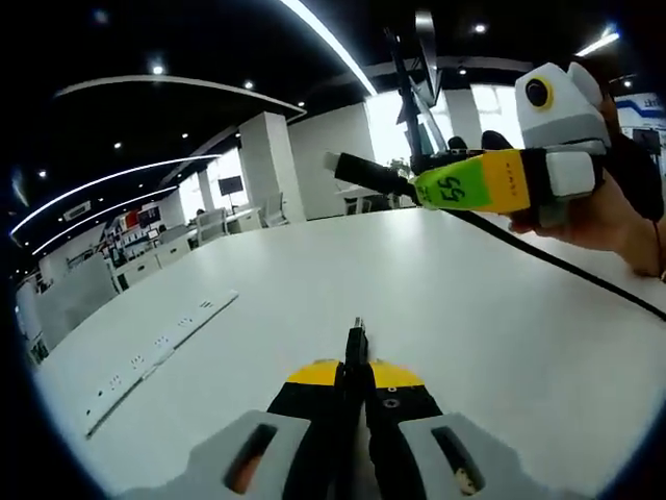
Q1. Depth estimate for pixel <283, 183>, please. [m] No need to be exact. Digits only.
A1. 3.9

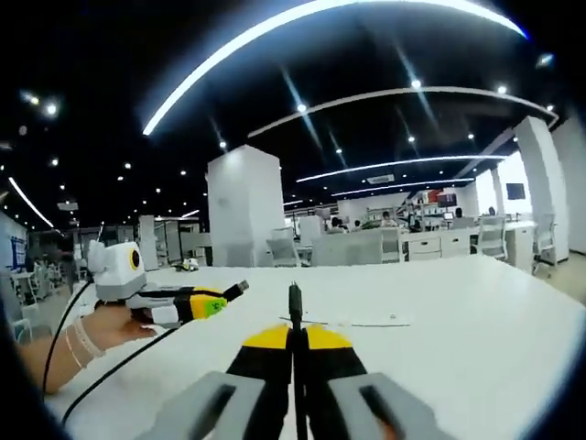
Q2. Depth estimate for pixel <410, 182>, please. [m] No need to be exact. Digits only.
A2. 5.1

